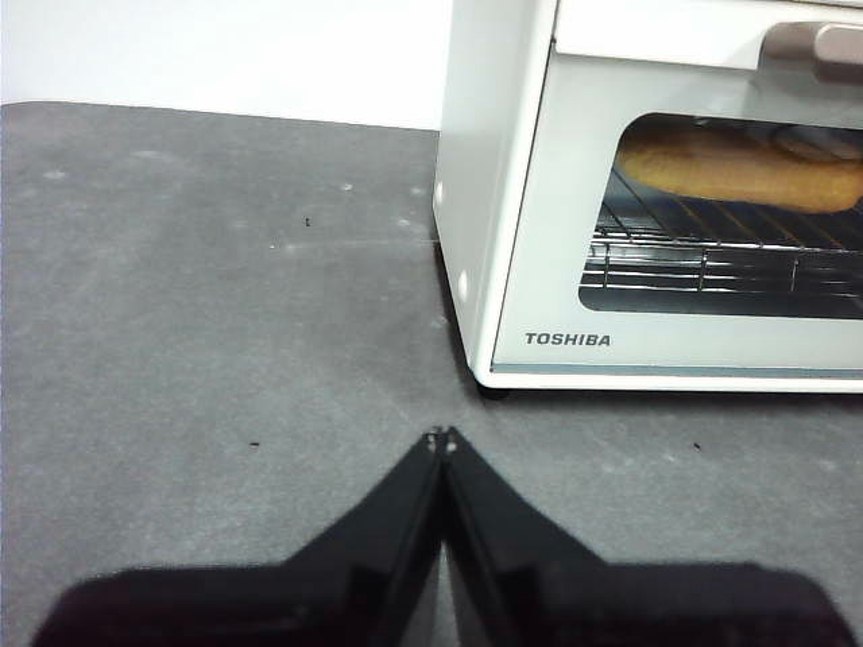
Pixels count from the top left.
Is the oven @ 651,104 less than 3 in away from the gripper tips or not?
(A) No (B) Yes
(A) No

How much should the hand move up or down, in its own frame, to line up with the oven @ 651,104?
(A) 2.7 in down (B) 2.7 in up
(B) 2.7 in up

